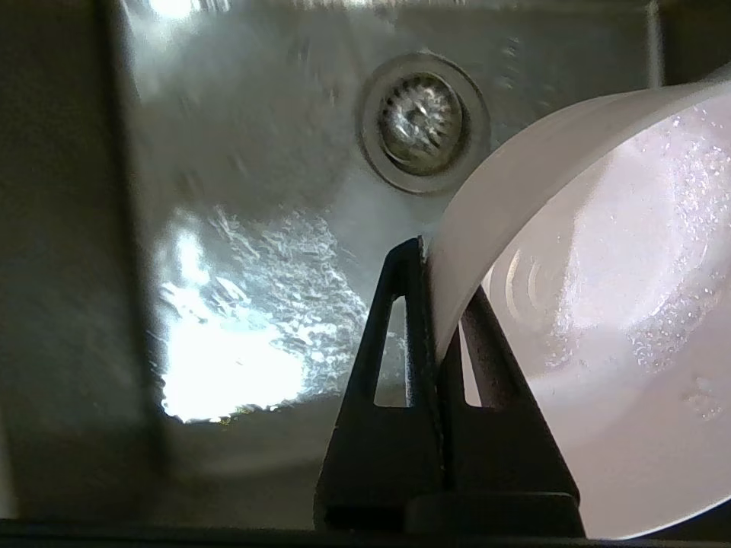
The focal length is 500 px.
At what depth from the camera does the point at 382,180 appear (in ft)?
1.39

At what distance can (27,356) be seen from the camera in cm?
20.6

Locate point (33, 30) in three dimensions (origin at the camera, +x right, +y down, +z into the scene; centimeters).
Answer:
(-16.8, -12.4, 25.3)

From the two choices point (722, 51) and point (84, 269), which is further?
point (722, 51)

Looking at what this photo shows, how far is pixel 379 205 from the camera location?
424 mm

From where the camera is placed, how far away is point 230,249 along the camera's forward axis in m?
0.40

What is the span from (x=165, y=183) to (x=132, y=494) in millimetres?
227

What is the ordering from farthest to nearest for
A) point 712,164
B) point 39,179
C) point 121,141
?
point 121,141, point 39,179, point 712,164

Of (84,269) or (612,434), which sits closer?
(612,434)

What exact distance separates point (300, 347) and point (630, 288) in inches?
11.43

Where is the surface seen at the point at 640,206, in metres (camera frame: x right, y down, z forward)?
(0.088, -0.022, 0.156)

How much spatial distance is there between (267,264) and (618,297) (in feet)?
0.96

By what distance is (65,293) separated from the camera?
0.837ft

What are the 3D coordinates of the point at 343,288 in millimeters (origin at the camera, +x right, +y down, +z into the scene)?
(-18, 12, 420)

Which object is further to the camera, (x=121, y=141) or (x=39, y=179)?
(x=121, y=141)

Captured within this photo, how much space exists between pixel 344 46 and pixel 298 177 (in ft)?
0.38

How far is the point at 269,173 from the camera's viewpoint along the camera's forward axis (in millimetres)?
405

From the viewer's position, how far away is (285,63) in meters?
0.40

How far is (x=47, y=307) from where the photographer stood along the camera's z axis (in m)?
0.23

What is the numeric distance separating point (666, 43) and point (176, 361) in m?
0.51

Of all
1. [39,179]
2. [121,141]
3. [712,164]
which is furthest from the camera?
[121,141]

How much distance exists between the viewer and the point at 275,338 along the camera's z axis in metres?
0.41

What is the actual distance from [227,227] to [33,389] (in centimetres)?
21.5
